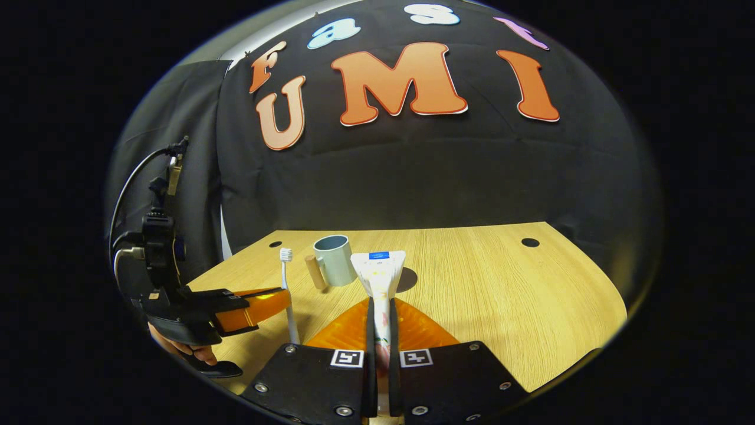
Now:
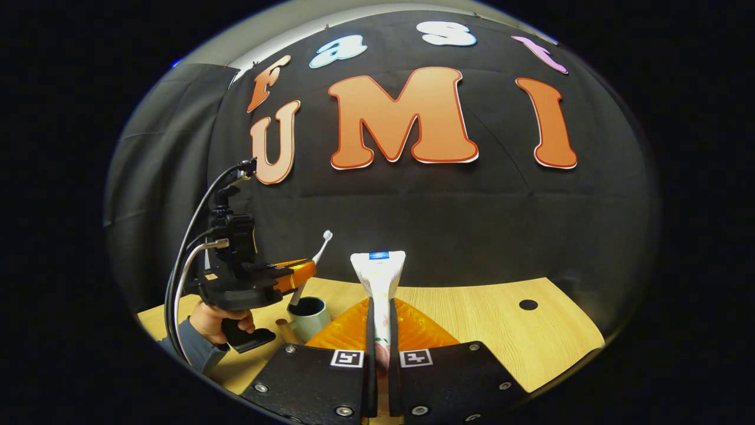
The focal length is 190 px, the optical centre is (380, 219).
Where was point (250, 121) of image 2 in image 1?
[254, 100]
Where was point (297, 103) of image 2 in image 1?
[302, 77]
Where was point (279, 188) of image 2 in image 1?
[292, 150]
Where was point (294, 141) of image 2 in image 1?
[303, 109]
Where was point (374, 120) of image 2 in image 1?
[375, 84]
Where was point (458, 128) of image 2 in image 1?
[448, 88]
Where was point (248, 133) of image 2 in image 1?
[253, 110]
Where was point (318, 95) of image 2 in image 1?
[321, 70]
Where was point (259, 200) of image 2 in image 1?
[270, 167]
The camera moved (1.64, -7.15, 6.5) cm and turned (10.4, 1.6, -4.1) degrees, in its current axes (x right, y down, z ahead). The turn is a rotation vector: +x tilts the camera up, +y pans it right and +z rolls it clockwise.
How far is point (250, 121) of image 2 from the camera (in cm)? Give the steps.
Same point in image 1: (254, 100)
Lens distortion: too large to triangulate
Estimated depth ≈ 54.1 cm
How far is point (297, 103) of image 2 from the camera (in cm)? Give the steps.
Same point in image 1: (302, 77)
Lens distortion: too large to triangulate
Estimated depth ≈ 44.6 cm
